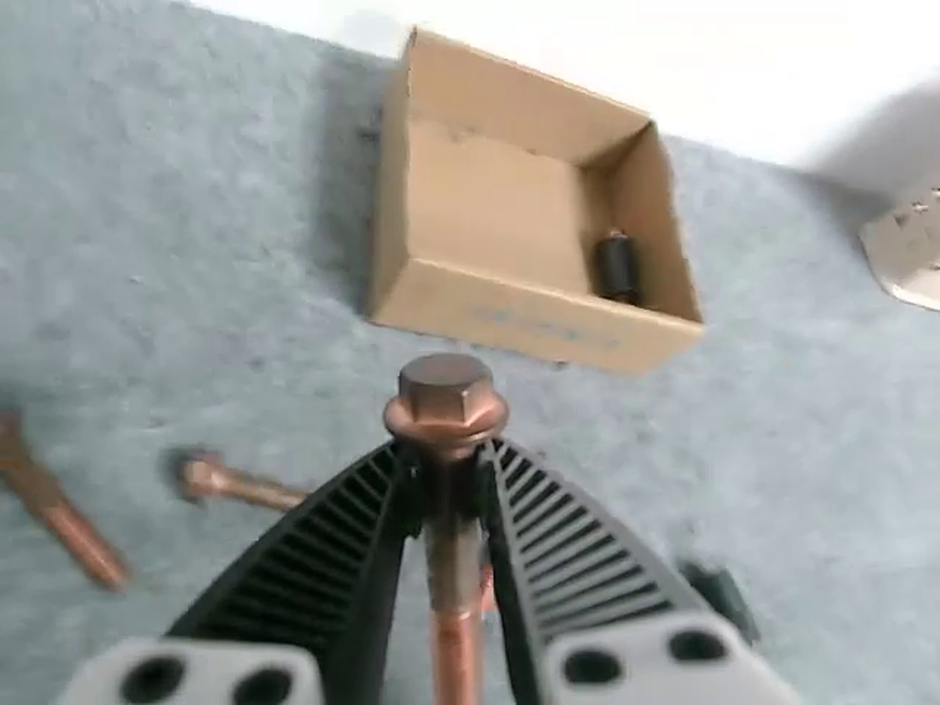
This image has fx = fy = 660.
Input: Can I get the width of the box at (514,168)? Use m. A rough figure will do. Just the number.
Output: 0.16
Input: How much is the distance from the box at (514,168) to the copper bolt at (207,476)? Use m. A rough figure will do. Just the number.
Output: 0.25
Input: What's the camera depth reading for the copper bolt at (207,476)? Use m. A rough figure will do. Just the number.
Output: 0.23
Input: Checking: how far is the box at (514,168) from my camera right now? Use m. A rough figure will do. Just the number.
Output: 0.40
